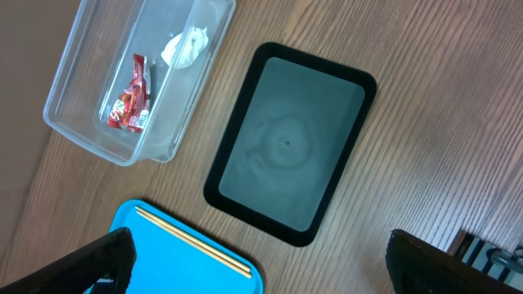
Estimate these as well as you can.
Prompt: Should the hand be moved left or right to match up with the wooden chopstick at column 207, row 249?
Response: left

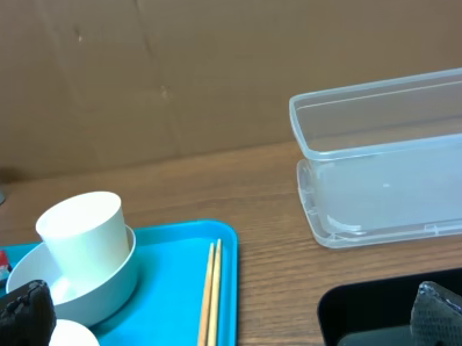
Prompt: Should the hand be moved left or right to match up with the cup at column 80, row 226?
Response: left

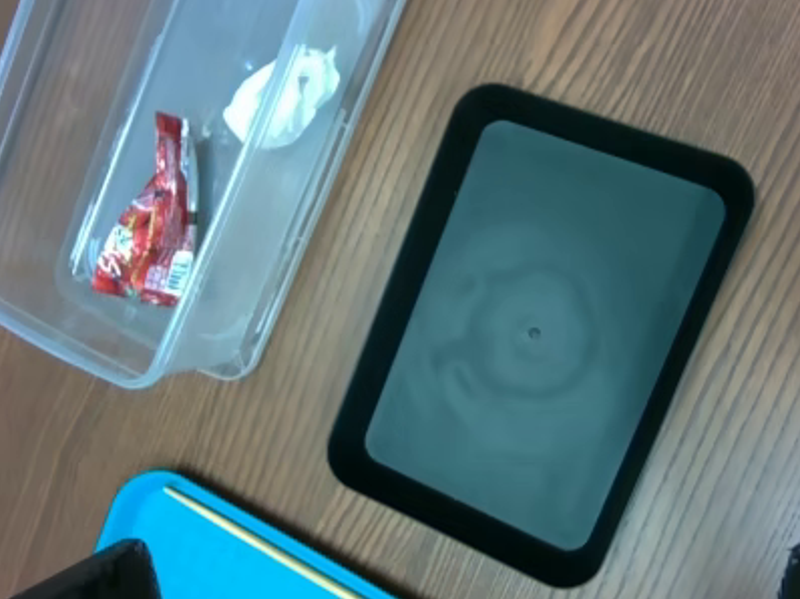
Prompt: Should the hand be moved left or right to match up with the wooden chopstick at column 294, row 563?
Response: left

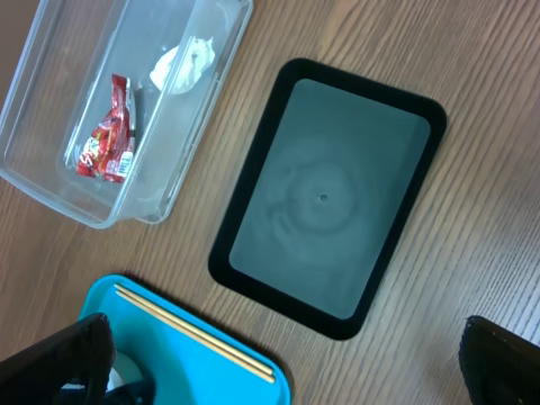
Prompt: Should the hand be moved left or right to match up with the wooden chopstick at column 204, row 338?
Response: left

